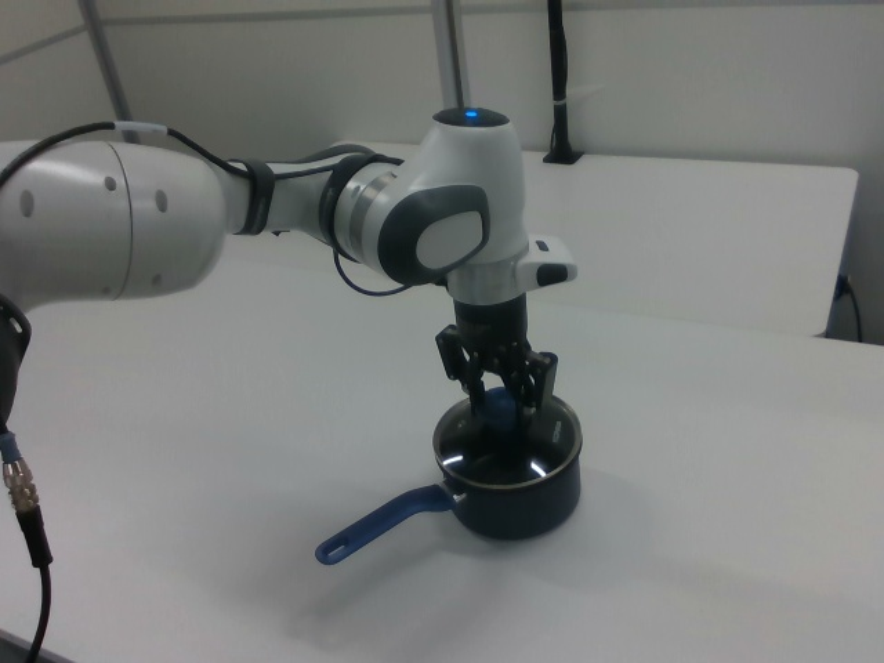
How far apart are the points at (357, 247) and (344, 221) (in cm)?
2.6
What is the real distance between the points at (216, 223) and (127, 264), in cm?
7.0
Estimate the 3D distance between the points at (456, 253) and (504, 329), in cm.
13.5
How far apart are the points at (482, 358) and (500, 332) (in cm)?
6.5
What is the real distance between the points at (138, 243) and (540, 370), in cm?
43.3
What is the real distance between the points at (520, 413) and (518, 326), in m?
0.111
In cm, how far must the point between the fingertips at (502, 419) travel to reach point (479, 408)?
2.8
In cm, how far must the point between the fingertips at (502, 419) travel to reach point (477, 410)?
3.0
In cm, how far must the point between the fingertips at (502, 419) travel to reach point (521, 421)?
3.9
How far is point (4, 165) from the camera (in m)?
0.513
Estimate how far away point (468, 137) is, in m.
0.719
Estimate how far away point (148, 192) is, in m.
0.551
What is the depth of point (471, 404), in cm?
94.4
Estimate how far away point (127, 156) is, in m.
0.558
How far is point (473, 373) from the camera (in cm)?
90.5
